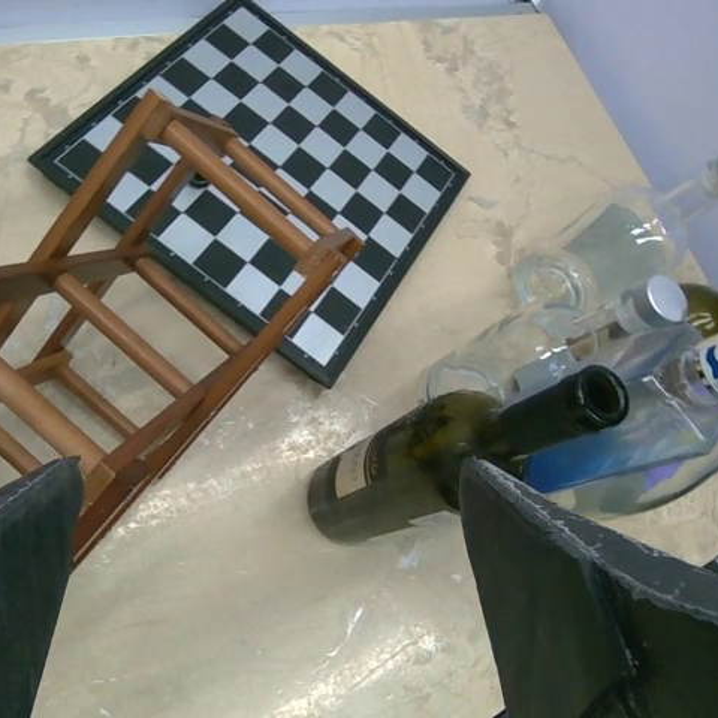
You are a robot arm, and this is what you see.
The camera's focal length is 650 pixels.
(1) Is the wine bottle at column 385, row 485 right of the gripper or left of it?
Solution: right
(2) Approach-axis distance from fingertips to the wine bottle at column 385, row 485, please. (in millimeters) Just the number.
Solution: 132
